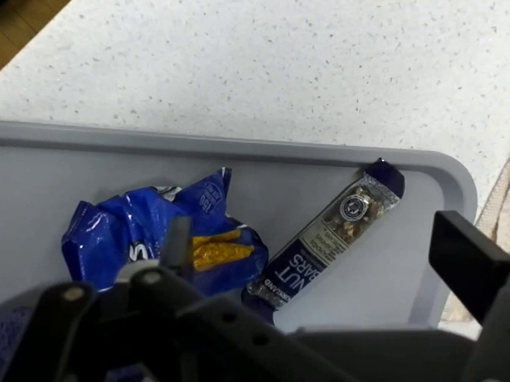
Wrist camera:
| real length of the nut bar near column 322, row 241 | 14.2 cm |
| required jaw opening for the nut bar near column 322, row 241 | 3.4 cm |
| point-to-point distance the grey tray near column 6, row 204–the crumpled blue snack bag near column 110, row 234 | 8.6 cm |
| the crumpled blue snack bag near column 110, row 234 depth | 28.2 cm |
